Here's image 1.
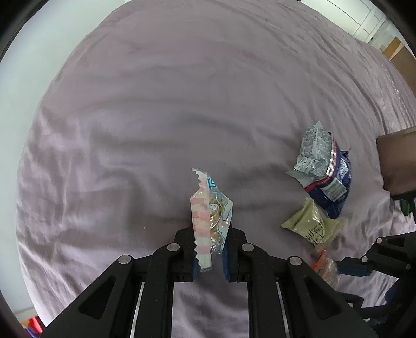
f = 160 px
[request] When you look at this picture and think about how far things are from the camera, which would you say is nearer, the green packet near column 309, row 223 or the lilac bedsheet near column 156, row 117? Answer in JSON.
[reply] {"value": "green packet"}
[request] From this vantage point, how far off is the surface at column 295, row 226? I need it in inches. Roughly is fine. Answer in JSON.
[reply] {"value_in": 4}
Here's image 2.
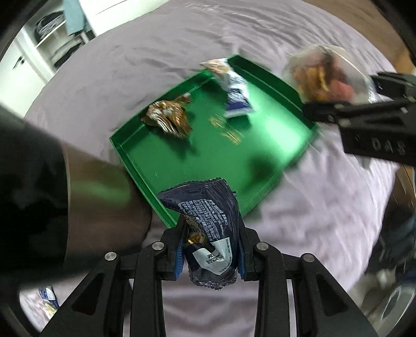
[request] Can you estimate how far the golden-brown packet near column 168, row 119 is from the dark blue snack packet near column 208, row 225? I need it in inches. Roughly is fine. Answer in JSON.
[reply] {"value_in": 7}
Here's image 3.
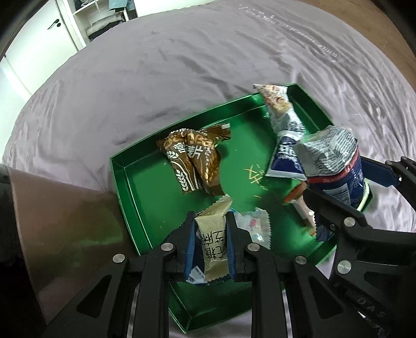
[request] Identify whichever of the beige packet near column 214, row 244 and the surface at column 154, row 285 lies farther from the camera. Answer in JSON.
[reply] {"value": "beige packet near column 214, row 244"}
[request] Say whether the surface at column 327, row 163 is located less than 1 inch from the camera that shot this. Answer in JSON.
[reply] {"value": false}
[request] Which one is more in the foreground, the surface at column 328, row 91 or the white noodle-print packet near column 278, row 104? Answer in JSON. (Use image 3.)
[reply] {"value": "white noodle-print packet near column 278, row 104"}
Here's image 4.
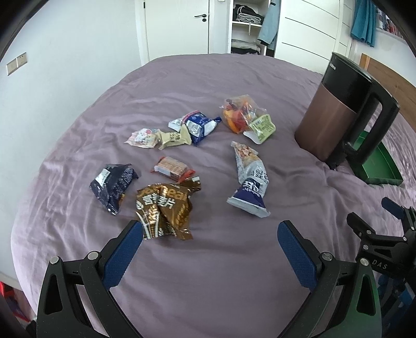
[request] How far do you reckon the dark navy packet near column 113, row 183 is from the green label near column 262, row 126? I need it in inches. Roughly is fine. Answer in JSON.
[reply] {"value_in": 11}
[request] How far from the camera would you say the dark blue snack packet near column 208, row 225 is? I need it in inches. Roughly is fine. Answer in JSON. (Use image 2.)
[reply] {"value_in": 3}
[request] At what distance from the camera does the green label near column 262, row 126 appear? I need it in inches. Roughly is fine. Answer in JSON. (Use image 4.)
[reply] {"value_in": 11}
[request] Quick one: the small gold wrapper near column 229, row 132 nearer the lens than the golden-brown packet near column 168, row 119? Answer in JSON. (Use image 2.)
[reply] {"value": false}
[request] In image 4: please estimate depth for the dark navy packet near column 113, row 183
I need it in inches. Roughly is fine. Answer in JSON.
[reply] {"value_in": 7}
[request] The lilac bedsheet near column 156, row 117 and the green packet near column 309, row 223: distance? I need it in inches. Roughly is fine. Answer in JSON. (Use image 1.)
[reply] {"value_in": 6}
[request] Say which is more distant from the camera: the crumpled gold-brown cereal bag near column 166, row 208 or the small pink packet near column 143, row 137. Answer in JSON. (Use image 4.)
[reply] {"value": "small pink packet"}
